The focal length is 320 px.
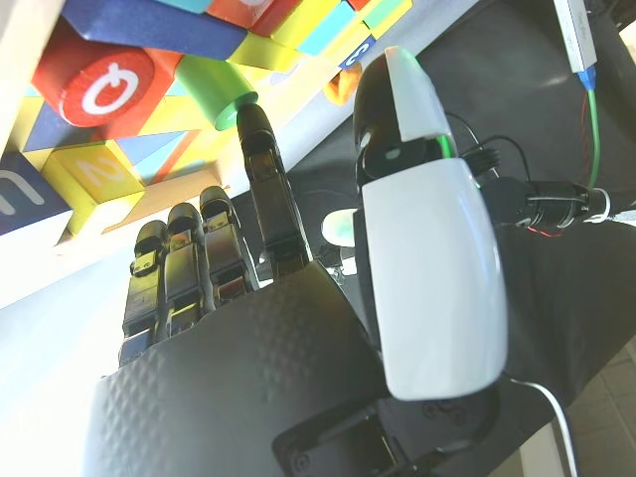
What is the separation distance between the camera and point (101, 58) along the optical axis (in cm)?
7.0
